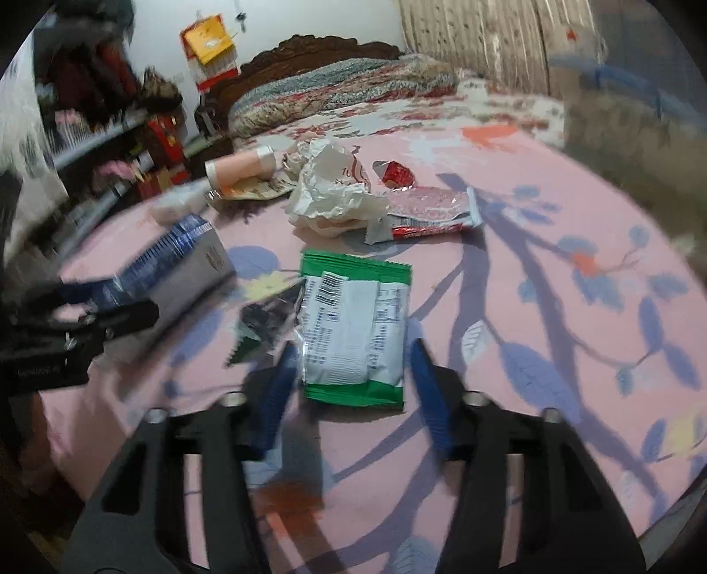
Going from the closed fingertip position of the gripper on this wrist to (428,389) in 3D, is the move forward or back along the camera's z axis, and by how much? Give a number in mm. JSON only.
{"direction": "back", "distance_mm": 39}

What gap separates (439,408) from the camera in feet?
0.25

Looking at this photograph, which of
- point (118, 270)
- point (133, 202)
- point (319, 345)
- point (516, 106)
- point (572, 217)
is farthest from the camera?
point (133, 202)

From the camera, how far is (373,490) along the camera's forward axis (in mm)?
86

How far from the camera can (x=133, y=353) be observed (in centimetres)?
14.6

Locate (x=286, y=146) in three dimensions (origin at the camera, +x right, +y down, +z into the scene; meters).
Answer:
(-0.221, -0.456, 0.800)

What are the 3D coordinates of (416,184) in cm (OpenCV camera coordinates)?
(6.4, -10.1, 25.8)

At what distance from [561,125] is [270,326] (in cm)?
108.7

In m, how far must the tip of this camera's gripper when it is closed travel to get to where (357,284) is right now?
0.04

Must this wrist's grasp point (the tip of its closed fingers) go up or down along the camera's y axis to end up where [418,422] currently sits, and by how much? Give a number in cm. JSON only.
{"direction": "down", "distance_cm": 2.3}

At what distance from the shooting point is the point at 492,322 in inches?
5.16

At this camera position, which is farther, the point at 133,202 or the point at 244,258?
the point at 133,202

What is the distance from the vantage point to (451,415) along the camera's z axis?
0.07 m

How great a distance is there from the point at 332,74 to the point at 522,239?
2067mm

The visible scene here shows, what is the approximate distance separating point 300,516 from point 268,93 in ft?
6.73

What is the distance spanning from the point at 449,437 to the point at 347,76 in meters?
2.11

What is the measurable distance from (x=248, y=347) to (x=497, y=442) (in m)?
0.14

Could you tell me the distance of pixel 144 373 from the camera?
0.14m

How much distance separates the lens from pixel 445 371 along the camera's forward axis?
0.300 ft

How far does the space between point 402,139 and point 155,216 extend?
41.3 centimetres

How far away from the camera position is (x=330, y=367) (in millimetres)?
110

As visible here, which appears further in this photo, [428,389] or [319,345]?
[319,345]

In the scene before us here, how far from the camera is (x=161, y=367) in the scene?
0.479 feet

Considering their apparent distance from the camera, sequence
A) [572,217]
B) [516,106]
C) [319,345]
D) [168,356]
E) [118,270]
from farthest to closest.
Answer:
[516,106] → [118,270] → [572,217] → [168,356] → [319,345]

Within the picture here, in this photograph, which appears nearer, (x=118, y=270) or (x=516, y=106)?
(x=118, y=270)

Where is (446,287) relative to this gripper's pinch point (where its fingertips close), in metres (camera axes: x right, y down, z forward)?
(0.054, -0.035, 0.025)

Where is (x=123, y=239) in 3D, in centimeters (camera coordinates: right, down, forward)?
(-40.5, -7.9, 35.0)
